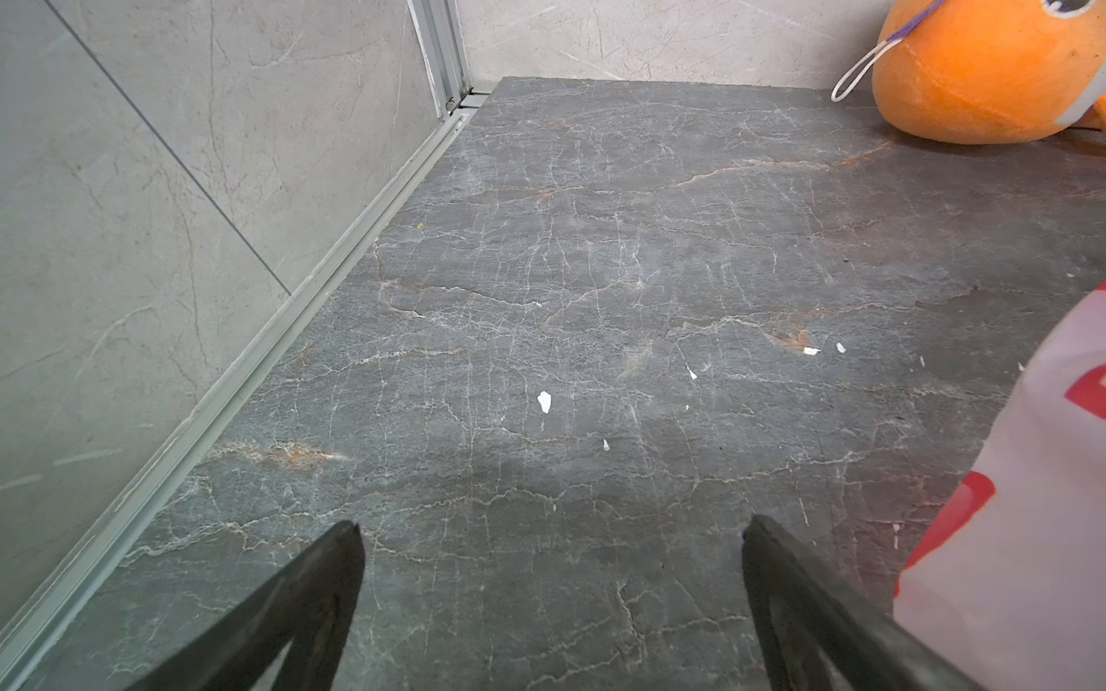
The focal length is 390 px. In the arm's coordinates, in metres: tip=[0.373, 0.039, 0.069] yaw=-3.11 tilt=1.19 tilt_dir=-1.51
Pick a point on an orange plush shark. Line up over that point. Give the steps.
Orange plush shark: pixel (988, 70)
Going straight down, the gripper lands at: (563, 594)
Gap right in the picture ≈ 0.250 m
Gap up in the picture ≈ 0.221 m
Picture right, in the arm's axes = (cos(yaw), sin(yaw)) = (cos(-3.11), sin(-3.11)) = (-1.000, -0.032)
Picture up, in the arm's axes = (-sin(yaw), cos(yaw)) = (0.032, -1.000)
Move = gap right * picture right + gap up * picture up = 0.250 * (-1.000, -0.032) + 0.221 * (0.032, -1.000) = (-0.243, -0.229) m
New position = tip + move = (0.373, 0.039) + (-0.243, -0.229) = (0.130, -0.190) m
Distance to move = sqrt((-0.243)^2 + (-0.229)^2) = 0.334 m
Lined up before moving (within 0.02 m)? 0.334 >= 0.02, so no
